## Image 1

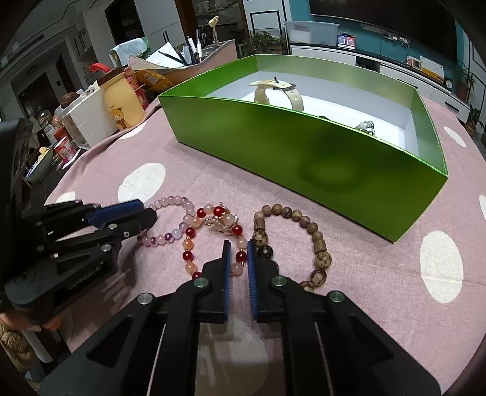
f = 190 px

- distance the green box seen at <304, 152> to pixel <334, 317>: 10cm.
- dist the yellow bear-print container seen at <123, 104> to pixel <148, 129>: 9cm.
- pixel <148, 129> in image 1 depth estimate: 30cm.
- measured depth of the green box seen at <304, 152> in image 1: 12cm.
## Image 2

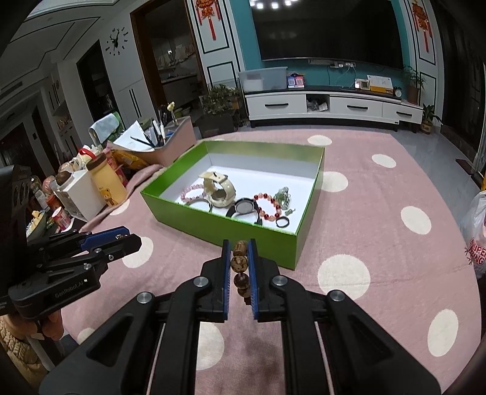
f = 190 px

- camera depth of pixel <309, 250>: 24cm.
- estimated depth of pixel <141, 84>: 207cm.
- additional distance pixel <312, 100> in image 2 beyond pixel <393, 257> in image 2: 143cm.
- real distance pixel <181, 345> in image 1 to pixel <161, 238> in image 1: 11cm.
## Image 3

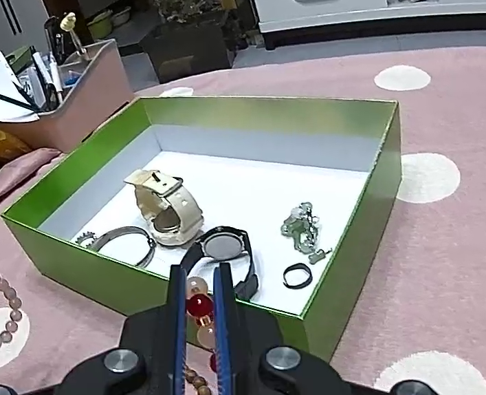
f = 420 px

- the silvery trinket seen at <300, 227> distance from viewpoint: 33cm.
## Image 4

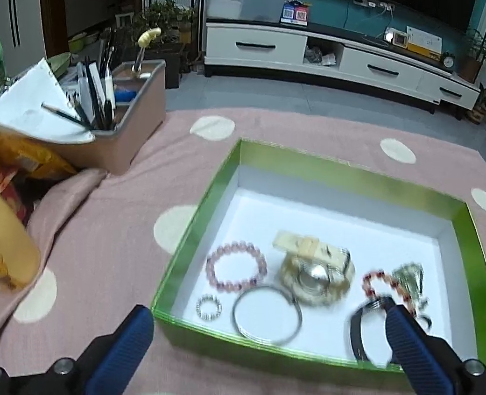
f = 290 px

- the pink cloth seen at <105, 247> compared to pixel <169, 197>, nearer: The pink cloth seen at <105, 247>.
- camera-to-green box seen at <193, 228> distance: 22cm.
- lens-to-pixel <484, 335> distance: 16cm.
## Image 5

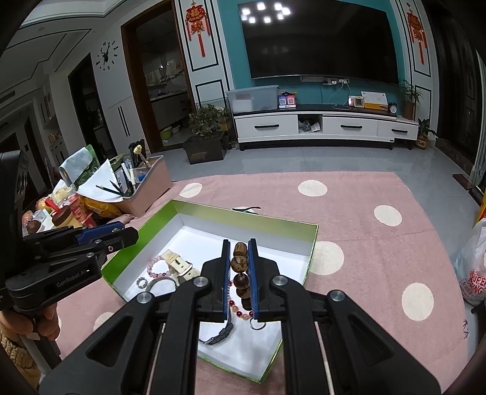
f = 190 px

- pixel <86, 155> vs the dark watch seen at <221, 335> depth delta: 31cm.
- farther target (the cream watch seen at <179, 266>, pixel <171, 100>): Pixel <171, 100>.
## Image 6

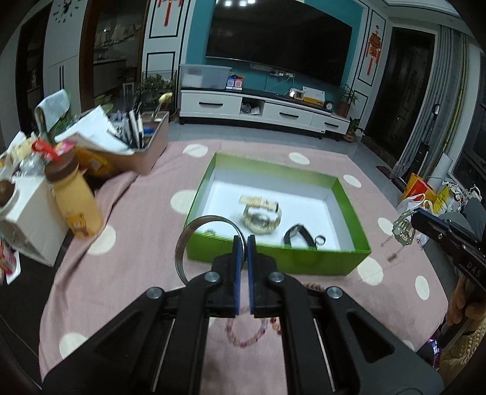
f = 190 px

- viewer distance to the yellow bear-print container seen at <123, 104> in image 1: 29cm.
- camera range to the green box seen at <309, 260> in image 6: 24cm.
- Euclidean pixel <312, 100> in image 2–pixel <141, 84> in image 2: 230cm.
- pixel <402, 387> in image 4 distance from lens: 17cm.
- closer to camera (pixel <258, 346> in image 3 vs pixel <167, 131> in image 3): Pixel <258, 346> in image 3.
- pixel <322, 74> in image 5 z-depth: 145cm.
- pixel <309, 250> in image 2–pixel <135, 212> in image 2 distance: 37cm.
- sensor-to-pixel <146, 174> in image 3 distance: 35cm.
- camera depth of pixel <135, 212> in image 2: 38cm.
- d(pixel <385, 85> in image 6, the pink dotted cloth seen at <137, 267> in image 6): 337cm.
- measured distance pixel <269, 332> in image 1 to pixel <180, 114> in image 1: 21cm.
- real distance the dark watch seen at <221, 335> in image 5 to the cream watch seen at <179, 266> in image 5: 11cm.
